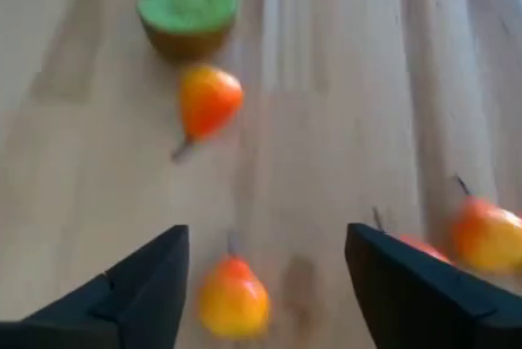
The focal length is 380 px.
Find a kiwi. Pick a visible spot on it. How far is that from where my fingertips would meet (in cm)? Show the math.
Where the fingertips would meet: pixel (275, 237), depth ≈ 10.9 cm
Kiwi: pixel (189, 4), depth ≈ 19.4 cm
Ahead = object depth − fingertip depth = 19.4 − 10.9 = 8.5 cm
Right of the fingertips ≈ -3.5 cm
Down from the fingertips ≈ -10.4 cm
Straight-line distance = √(ahead² + right² + down²) = √(8.5² + (-3.5)² + (-10.4)²) = 13.9 cm
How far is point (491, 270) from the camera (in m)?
0.180
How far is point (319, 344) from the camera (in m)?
0.172
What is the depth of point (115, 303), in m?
0.063
